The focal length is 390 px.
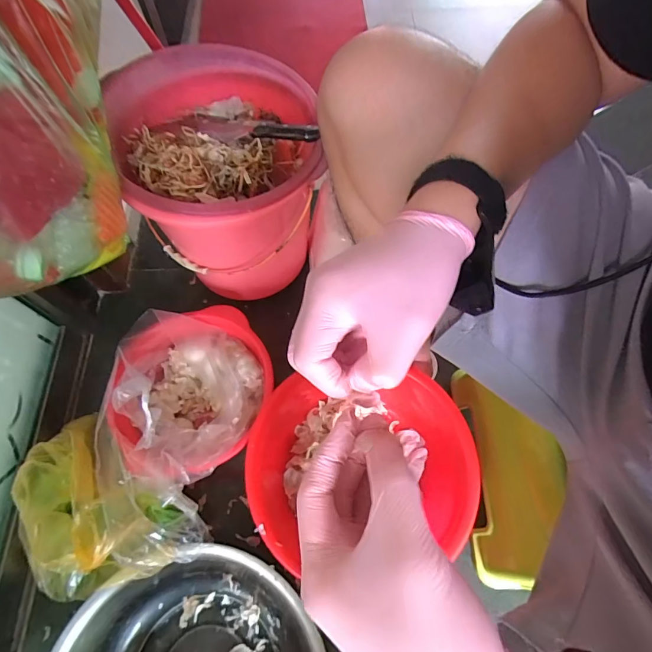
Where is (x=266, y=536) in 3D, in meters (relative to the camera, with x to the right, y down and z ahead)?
(-0.083, 0.292, 0.541)

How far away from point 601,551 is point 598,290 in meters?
0.219

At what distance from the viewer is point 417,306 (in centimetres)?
20.7

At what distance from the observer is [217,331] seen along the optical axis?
0.724 metres

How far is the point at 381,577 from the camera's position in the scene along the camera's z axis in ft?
0.534

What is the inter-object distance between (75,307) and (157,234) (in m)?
0.245

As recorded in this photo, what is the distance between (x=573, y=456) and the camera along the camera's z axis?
39.0cm

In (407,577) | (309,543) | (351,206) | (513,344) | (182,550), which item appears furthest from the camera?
(182,550)

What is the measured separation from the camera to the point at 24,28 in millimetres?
304

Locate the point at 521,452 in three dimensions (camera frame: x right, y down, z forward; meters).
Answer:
(0.349, 0.226, 0.696)

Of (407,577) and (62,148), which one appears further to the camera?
(62,148)

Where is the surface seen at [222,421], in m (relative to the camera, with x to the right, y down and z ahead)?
(-0.173, 0.161, 0.655)

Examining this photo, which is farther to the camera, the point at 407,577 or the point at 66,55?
the point at 66,55

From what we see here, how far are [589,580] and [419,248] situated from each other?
313mm

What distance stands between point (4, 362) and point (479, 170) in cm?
73.4

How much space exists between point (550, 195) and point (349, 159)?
0.626 feet

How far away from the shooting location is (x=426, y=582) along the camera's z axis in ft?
0.512

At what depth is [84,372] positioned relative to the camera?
2.583ft

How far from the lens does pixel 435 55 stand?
351mm

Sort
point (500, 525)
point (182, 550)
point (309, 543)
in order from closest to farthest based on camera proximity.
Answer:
point (309, 543), point (182, 550), point (500, 525)

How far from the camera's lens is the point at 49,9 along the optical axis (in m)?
0.324

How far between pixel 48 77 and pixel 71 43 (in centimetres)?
5.5

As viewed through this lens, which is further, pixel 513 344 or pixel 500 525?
pixel 500 525
